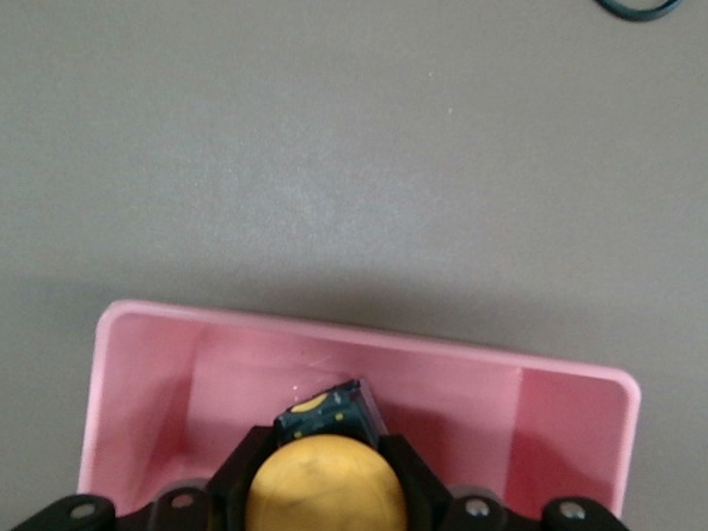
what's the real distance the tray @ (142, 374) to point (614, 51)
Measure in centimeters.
Around 21.2 cm.
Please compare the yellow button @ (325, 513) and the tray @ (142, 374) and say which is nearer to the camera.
The yellow button.
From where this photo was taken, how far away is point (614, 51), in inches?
Around 8.4 in.
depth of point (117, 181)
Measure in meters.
Around 0.209 m.
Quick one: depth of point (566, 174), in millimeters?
Around 214 mm.
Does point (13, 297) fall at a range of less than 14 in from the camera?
Yes.
